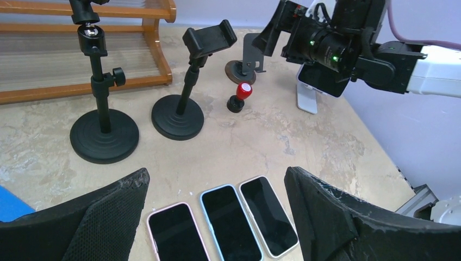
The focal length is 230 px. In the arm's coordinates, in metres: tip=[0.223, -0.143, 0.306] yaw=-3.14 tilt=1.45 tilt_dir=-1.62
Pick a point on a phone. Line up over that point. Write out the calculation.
Phone: at (228, 220)
Going straight down, the gripper lands at: (164, 245)
Gap right in the image ≈ 0.105 m
Gap up in the image ≈ 0.048 m
Image right, in the arm's axes = (cos(yaw), sin(yaw)) = (cos(-3.14), sin(-3.14)) = (-1.000, -0.002)
Image up, in the arm's axes = (-sin(yaw), cos(yaw)) = (0.002, -1.000)
Move = gap right × image right + gap up × image up = 0.105 × (-1.000, -0.002) + 0.048 × (0.002, -1.000) = (-0.105, -0.048) m
New position = tip + move = (0.223, -0.143) + (-0.105, -0.048) = (0.118, -0.191) m
Length of the move = √((-0.105)² + (-0.048)²) = 0.115 m
Lined up before moving (within 0.02 m)? 0.115 ≥ 0.02, so no
